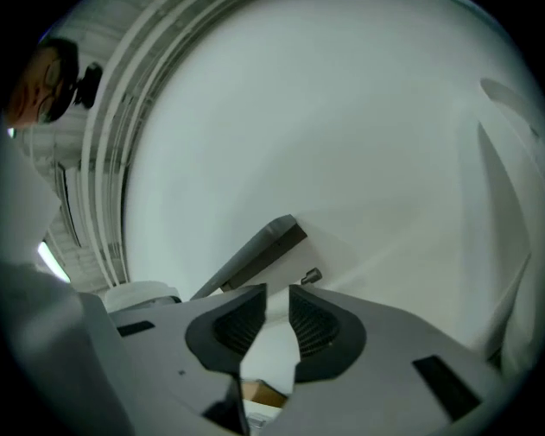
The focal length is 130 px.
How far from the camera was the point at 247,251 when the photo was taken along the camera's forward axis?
0.163 meters

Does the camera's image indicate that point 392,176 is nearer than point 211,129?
Yes

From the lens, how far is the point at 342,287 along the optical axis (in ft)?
0.668

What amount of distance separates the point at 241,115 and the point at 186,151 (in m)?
0.243

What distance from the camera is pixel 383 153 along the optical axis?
0.162 m

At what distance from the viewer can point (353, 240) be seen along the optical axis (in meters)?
0.196

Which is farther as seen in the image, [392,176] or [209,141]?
[209,141]

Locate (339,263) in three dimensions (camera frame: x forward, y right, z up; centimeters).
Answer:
(20.5, 11.8, -8.0)

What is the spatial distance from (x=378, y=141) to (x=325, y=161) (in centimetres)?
10.2

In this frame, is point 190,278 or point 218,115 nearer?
point 218,115

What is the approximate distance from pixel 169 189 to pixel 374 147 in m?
0.630

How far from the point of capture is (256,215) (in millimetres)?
269

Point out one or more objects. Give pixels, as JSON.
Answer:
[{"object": "holder", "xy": [256, 252]}]

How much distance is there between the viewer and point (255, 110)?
0.820 feet

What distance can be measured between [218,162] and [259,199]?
0.504 feet

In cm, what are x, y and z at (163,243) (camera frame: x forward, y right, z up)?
(50.1, -50.9, -12.0)

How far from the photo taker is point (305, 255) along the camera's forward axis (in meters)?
0.232

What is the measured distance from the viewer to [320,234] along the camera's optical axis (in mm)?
219
